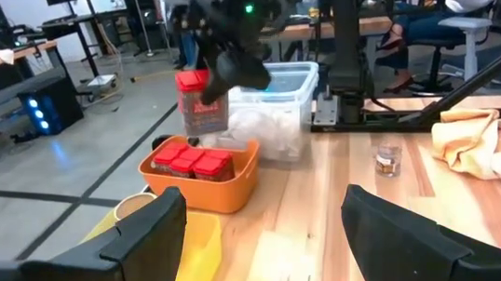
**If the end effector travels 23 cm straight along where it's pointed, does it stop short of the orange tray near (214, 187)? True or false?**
true

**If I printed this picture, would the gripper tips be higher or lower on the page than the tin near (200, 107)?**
lower

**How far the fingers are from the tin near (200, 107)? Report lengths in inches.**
12.6 in

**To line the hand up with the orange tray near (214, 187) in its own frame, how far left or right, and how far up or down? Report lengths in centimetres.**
4.6 cm left / 16.9 cm down

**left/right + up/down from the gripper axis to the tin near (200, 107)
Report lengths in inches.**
2.3 in left / 1.2 in down

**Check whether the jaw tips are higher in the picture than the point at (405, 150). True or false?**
false

